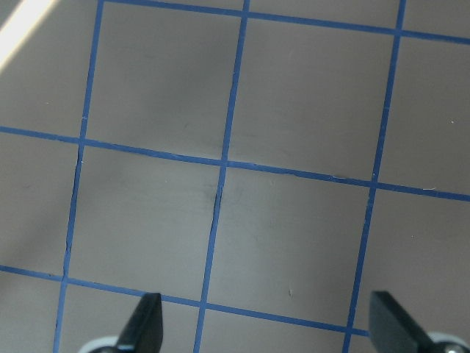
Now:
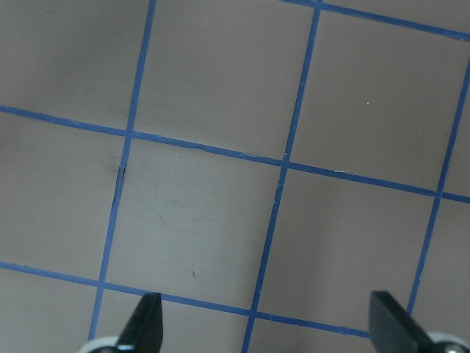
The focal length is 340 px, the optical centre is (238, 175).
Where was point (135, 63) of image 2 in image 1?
[227, 98]
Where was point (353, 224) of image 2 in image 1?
[444, 240]
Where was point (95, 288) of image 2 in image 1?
[198, 309]
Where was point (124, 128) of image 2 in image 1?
[219, 158]
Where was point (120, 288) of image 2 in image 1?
[220, 308]
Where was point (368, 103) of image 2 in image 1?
[452, 121]
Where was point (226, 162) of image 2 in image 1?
[316, 185]
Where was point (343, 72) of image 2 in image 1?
[426, 93]
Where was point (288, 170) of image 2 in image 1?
[377, 190]
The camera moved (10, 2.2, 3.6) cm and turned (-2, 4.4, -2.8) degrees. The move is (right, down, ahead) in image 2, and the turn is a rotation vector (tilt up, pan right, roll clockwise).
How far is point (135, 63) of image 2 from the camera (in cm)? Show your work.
In image 1: (227, 98)
Lens distortion: small
With the camera's turn undone = (227, 98) rotated by (2, -4.4, 2.8) degrees = (205, 84)
Parallax in x = 205 - 135 = 70 px
Pixels from centre = 205 - 238 = -33 px
Depth = (focal length * move right - pixels from centre * move ahead) / parallax = (340 * 10 - (-33) * 3.6) / 70 = (3400 - (-118.8)) / 70 = 3518.8 / 70 = 50.3 cm
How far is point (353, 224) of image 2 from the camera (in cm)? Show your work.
In image 1: (444, 240)
Lens distortion: small
With the camera's turn undone = (444, 240) rotated by (2, -4.4, 2.8) degrees = (406, 234)
Parallax in x = 406 - 353 = 53 px
Pixels from centre = 406 - 238 = 168 px
Depth = (focal length * move right - pixels from centre * move ahead) / parallax = (340 * 10 - 168 * 3.6) / 53 = (3400 - 604.8) / 53 = 2795.2 / 53 = 52.7 cm
